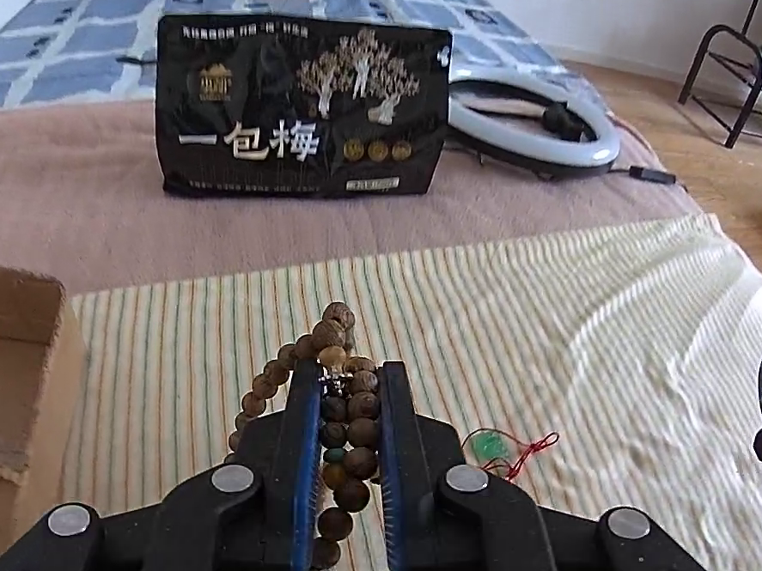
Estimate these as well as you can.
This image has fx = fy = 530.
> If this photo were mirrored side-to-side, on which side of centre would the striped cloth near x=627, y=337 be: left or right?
left
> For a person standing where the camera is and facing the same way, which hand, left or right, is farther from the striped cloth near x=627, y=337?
left
